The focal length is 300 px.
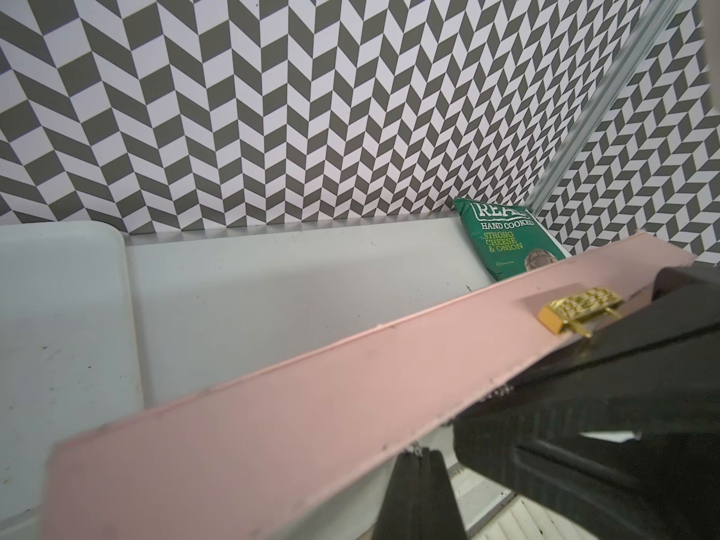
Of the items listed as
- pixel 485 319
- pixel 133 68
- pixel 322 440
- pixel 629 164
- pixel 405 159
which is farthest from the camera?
pixel 629 164

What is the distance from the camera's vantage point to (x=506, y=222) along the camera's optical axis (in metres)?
0.540

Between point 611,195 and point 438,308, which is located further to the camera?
point 611,195

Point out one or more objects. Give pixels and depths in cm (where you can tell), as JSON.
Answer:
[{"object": "gold clasp", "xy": [574, 312], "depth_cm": 8.3}, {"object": "jewelry chain", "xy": [416, 449]}]

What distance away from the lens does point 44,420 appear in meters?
0.247

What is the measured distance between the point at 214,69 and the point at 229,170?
10.1cm

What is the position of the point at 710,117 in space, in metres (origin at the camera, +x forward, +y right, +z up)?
(0.430, 0.558, 0.230)

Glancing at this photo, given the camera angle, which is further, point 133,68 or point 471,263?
point 471,263

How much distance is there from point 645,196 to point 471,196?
0.317 metres

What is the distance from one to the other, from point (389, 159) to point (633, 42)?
474 millimetres

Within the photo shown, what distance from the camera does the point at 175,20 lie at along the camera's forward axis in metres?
0.286

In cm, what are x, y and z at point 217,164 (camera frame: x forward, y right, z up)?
(38.0, -16.4, 11.4)

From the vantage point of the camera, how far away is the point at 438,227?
54.5cm

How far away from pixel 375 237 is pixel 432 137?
0.171 metres

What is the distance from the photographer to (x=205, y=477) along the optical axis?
0.056 meters

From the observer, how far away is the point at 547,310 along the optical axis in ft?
0.277

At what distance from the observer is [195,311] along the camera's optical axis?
0.333 m

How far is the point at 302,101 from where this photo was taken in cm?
36.6
